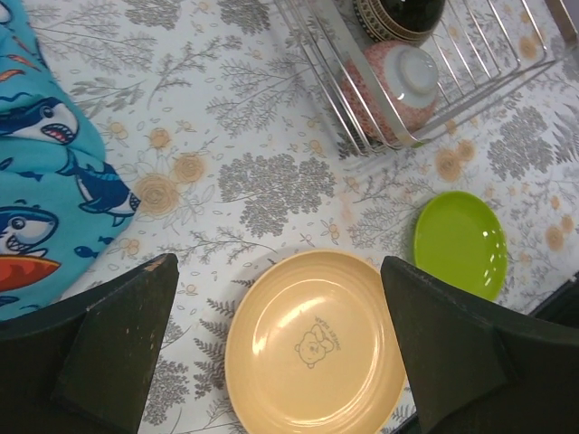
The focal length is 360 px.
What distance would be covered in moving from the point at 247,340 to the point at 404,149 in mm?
296

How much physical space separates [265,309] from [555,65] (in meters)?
0.63

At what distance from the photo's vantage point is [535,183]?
524 mm

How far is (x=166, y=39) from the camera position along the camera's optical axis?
35.3cm

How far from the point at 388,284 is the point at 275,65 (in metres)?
0.32

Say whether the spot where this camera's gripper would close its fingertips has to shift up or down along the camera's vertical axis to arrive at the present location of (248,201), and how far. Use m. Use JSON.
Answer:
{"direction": "up", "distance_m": 0.037}

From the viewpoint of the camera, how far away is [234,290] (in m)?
0.34

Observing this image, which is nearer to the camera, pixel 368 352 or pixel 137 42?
pixel 137 42

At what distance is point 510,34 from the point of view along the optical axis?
548mm

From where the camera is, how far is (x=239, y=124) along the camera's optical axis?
1.210ft

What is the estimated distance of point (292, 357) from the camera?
13.85 inches

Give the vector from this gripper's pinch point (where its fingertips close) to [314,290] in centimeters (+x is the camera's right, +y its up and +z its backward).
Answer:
(3.5, -5.5, -22.0)

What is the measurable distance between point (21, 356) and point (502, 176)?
57.4 cm

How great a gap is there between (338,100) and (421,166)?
0.444 ft

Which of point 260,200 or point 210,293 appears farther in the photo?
point 260,200

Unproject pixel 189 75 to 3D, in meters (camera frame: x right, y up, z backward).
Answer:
(-0.094, 0.146, -0.356)

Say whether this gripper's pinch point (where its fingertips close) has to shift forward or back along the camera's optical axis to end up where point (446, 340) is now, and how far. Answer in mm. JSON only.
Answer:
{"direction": "back", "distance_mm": 58}

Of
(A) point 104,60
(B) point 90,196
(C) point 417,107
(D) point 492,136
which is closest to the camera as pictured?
(B) point 90,196

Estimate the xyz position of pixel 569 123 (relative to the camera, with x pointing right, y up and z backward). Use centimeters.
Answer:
(46.9, 15.8, -57.3)

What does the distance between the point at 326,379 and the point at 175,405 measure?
5.84 inches

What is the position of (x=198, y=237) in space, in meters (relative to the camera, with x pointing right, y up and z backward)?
(-0.080, -0.016, -0.340)

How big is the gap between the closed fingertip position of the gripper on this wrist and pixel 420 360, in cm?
6.5

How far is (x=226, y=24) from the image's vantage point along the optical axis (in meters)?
0.38

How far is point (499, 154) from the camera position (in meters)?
0.50

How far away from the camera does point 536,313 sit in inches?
19.34

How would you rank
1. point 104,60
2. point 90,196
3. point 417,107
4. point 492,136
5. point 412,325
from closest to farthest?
point 412,325 < point 90,196 < point 104,60 < point 417,107 < point 492,136
